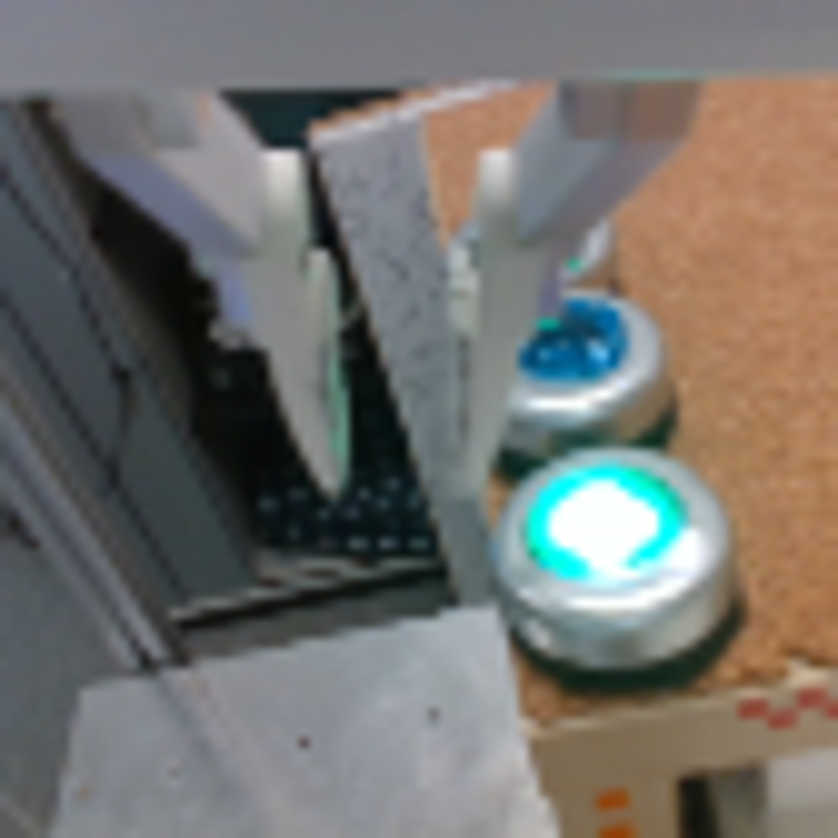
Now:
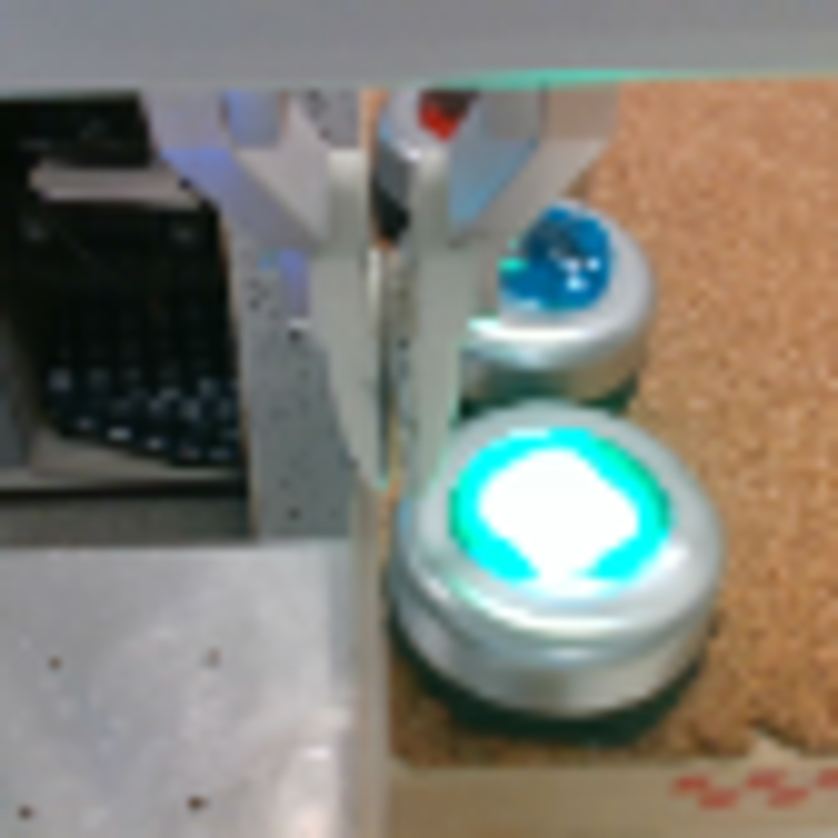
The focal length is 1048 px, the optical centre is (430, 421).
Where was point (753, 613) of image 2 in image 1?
[781, 577]
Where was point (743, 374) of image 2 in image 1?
[761, 394]
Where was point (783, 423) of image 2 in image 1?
[798, 427]
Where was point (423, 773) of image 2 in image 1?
[548, 726]
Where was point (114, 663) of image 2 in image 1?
[352, 734]
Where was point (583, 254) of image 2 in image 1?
[602, 333]
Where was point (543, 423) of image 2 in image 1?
[588, 464]
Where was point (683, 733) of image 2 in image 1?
[732, 670]
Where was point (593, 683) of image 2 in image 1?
[644, 639]
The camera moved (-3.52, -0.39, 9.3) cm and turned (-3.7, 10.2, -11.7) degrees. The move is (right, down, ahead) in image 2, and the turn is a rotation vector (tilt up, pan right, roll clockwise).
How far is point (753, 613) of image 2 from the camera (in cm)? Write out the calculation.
In image 1: (781, 577)
Lens distortion: small
Corrected for the turn = (781, 577) rotated by (3.7, -10.2, 11.7) degrees = (552, 550)
Shift in x = 552 − 753 = -201 px
Pixels from centre = 552 − 430 = 122 px
Depth = (focal length × move right − pixels from centre × move ahead) ÷ shift = (1048 × (-3.52) − 122 × 9.3) ÷ (-201) = (-3688.96 − 1134.6) ÷ (-201) = -4823.56 ÷ (-201) = 24.0 cm
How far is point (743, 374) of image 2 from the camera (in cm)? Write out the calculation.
In image 1: (761, 394)
Lens distortion: small
Corrected for the turn = (761, 394) rotated by (3.7, -10.2, 11.7) degrees = (572, 375)
Shift in x = 572 − 743 = -171 px
Pixels from centre = 572 − 430 = 142 px
Depth = (focal length × move right − pixels from centre × move ahead) ÷ shift = (1048 × (-3.52) − 142 × 9.3) ÷ (-171) = (-3688.96 − 1320.6) ÷ (-171) = -5009.56 ÷ (-171) = 29.3 cm
